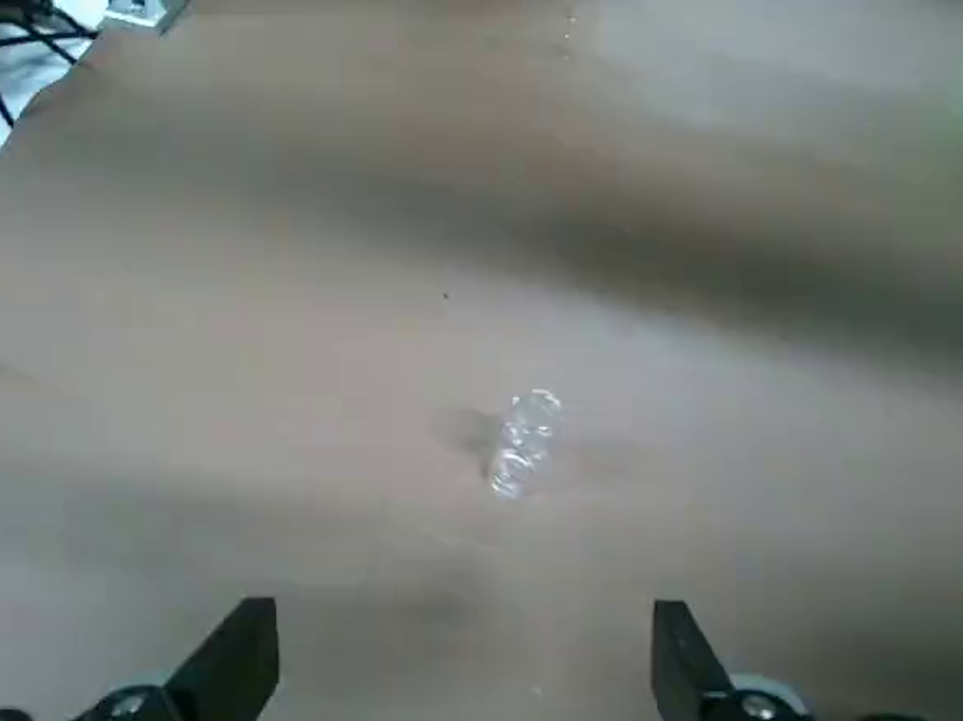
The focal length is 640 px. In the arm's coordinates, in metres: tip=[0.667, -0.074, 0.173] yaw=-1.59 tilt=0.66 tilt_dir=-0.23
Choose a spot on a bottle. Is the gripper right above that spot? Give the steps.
Bottle: pixel (529, 422)
Going straight down, the gripper lands at: (434, 683)
Offset right in the picture ≈ 0.047 m
Offset up in the picture ≈ 0.143 m
Picture right, in the arm's axes = (cos(yaw), sin(yaw)) = (cos(-1.59), sin(-1.59)) = (-0.019, -1.000)
Picture up, in the arm's axes = (-sin(yaw), cos(yaw)) = (1.000, -0.019)
Move = offset right × picture right + offset up × picture up = 0.047 × (-0.019, -1.000) + 0.143 × (1.000, -0.019) = (0.142, -0.050) m
New position = tip + move = (0.667, -0.074) + (0.142, -0.050) = (0.809, -0.124) m
Distance to move = √(0.142² + (-0.050)²) = 0.151 m
Lined up (within 0.02 m)? 0.151 ≥ 0.02, so no
